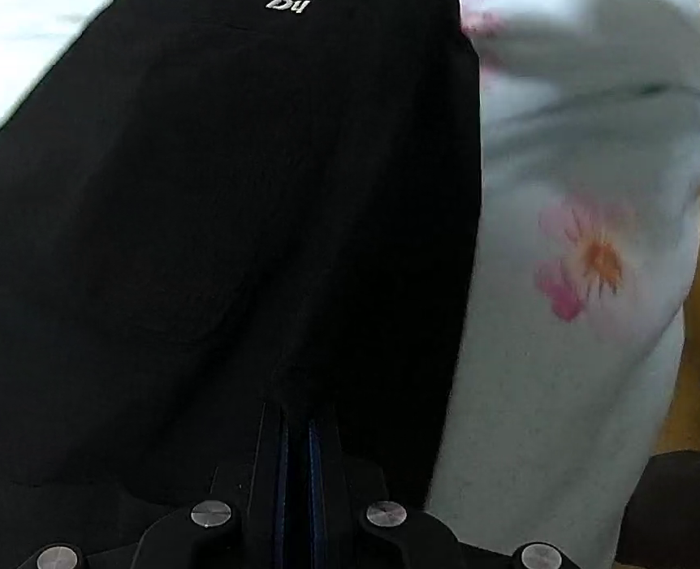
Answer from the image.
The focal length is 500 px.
Estimate, in the real 3D scene, the distance from pixel <232, 371> to pixel <10, 115>. approximately 17.3 centimetres
please estimate depth for pixel <10, 115> approximately 19.1 centimetres
Which sits further from the lens, pixel <232, 371> or pixel <437, 13>? pixel <437, 13>
which is nearer, pixel <170, 549> or pixel <256, 247> pixel <170, 549>
